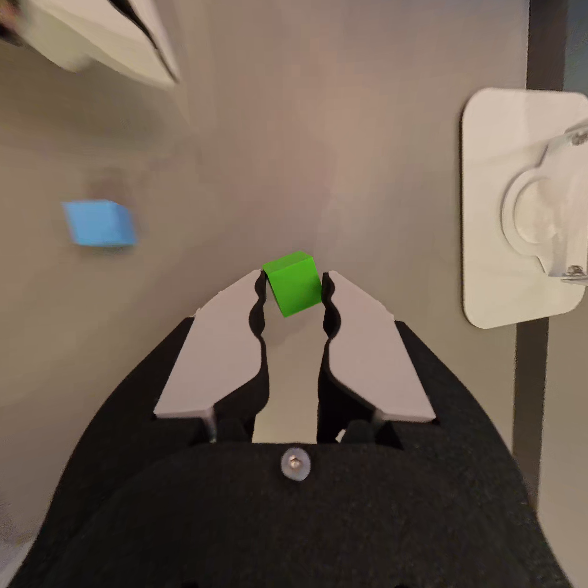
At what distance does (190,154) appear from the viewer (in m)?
0.18

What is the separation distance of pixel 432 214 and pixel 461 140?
0.07 meters

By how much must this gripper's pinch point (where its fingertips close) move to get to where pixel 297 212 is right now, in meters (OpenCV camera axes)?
(0.002, -0.058, 0.064)

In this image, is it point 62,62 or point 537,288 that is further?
point 537,288

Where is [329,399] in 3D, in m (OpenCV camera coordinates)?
(0.010, 0.031, 0.073)

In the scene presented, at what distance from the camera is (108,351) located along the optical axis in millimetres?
188

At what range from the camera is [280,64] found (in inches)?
7.49

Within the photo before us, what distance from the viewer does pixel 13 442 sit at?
0.592ft

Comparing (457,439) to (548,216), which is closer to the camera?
(457,439)

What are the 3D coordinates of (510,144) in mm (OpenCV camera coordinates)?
(210, -146, 240)

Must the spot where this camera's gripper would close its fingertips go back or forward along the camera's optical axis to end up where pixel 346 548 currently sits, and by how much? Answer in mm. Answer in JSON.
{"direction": "back", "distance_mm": 103}

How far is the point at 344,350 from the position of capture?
80 millimetres

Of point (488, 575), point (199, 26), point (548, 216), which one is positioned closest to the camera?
point (488, 575)

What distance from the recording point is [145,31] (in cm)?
12.3

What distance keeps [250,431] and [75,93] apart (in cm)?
28.2

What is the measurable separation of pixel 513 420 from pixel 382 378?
1.119 feet

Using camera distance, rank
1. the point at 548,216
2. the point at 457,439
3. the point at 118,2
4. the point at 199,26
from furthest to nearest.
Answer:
the point at 548,216, the point at 199,26, the point at 118,2, the point at 457,439

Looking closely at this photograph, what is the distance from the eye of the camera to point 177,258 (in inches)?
7.54

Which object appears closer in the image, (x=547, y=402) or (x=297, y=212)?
(x=297, y=212)

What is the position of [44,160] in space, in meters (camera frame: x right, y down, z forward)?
(-0.167, -0.090, 0.165)

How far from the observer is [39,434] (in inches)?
7.24

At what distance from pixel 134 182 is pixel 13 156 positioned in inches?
2.78

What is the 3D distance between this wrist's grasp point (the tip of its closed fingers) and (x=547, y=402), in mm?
371

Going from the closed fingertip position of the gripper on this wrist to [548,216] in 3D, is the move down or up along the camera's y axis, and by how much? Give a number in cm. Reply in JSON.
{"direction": "up", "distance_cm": 6.9}

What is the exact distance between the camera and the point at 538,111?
0.24 metres

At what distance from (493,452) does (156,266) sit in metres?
0.21

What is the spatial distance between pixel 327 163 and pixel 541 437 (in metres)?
0.41
